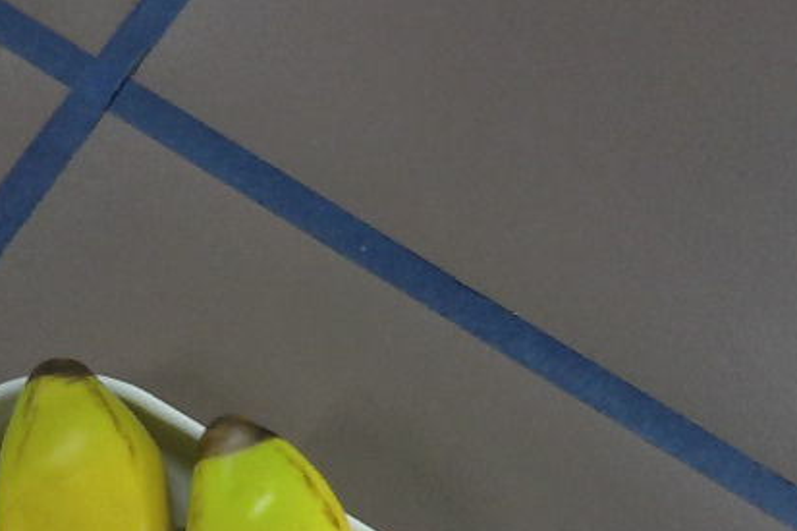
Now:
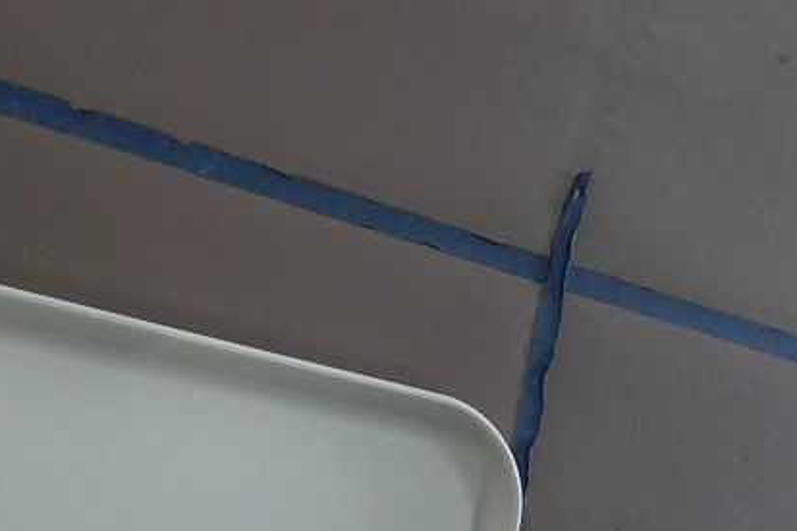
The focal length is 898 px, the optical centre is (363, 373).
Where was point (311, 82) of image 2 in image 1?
out of view
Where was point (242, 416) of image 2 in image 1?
out of view
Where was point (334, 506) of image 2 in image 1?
out of view
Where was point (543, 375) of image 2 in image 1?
out of view
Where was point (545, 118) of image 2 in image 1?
out of view
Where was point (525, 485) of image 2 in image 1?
out of view
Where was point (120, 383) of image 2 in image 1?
out of view
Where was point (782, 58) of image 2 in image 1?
out of view
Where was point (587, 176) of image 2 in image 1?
out of view
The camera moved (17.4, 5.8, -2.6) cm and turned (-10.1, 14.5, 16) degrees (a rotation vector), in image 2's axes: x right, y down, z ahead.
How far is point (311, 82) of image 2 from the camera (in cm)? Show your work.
Same point in image 1: out of view, so can't triangulate
Estimated depth ≈ 29.2 cm
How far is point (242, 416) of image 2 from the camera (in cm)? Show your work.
Same point in image 1: out of view, so can't triangulate
Estimated depth ≈ 27.7 cm
